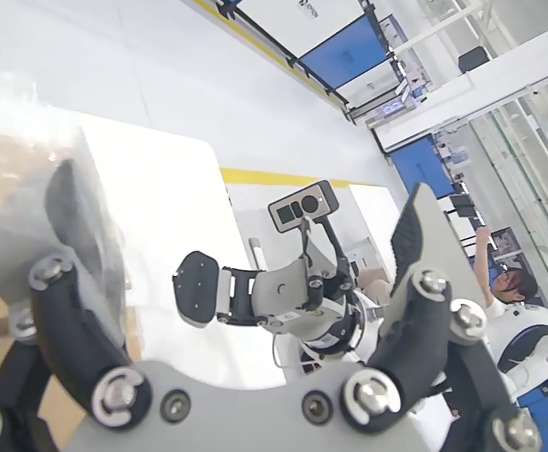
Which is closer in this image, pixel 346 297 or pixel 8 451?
pixel 8 451

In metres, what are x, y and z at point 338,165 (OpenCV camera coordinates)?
(0.747, -0.699, 3.904)

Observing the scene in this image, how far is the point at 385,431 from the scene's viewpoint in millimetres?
62

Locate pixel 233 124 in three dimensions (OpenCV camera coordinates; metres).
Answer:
(-0.268, -0.687, 2.199)

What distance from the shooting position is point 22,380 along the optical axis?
2.98 inches

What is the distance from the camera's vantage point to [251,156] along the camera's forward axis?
2280 millimetres

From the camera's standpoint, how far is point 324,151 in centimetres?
369.0

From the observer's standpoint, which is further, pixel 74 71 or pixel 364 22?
pixel 364 22

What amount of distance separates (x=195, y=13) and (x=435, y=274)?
273.8cm

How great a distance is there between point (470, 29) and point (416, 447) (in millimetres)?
6754

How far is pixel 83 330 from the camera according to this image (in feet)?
0.23

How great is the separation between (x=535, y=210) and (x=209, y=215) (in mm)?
7113

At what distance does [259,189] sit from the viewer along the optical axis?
220.4 centimetres

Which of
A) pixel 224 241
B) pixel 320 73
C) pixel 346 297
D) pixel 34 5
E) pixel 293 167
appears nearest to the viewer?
pixel 346 297

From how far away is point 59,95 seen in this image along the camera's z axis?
1.12 m

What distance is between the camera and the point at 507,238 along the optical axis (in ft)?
19.97

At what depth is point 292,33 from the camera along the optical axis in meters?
3.27

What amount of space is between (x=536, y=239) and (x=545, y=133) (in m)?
1.85

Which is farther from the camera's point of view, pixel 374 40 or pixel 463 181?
pixel 463 181

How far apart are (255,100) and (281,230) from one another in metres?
2.49

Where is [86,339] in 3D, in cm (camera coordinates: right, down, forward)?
(-3.9, 2.4, 7.1)

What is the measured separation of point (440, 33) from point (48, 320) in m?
6.63

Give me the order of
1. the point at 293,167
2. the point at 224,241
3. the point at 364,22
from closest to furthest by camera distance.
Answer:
the point at 224,241 → the point at 293,167 → the point at 364,22
